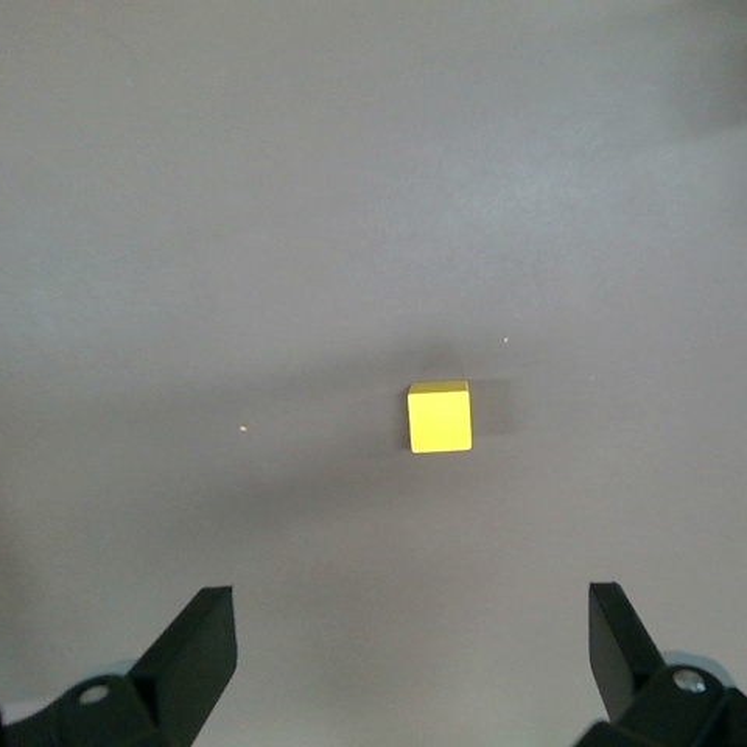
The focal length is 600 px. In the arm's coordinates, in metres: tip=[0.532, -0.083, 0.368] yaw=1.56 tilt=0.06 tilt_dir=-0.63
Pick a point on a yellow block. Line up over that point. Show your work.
Yellow block: at (436, 403)
Spot straight below the gripper: (449, 376)
Gap right in the picture ≈ -0.009 m
Gap up in the picture ≈ -0.016 m
Picture right, in the arm's axes = (cos(yaw), sin(yaw)) = (cos(1.56), sin(1.56)) = (0.011, 1.000)
Picture up, in the arm's axes = (-sin(yaw), cos(yaw)) = (-1.000, 0.011)
Move = gap right × picture right + gap up × picture up = -0.009 × (0.011, 1.000) + (-0.016) × (-1.000, 0.011) = (0.016, -0.009) m
New position = tip + move = (0.532, -0.083) + (0.016, -0.009) = (0.548, -0.092) m
Distance to move = √(0.016² + (-0.009)²) = 0.018 m
Lined up already (within 0.02 m)? 0.018 < 0.02, so yes
